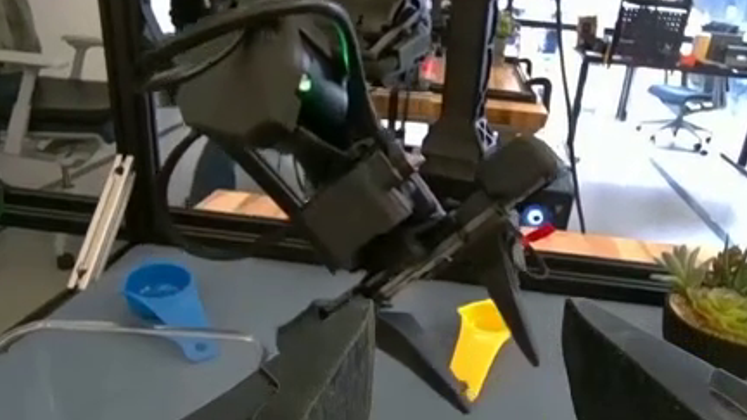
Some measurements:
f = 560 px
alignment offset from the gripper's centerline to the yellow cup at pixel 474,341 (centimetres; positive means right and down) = (3.1, 21.2)
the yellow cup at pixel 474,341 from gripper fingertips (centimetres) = 40.3
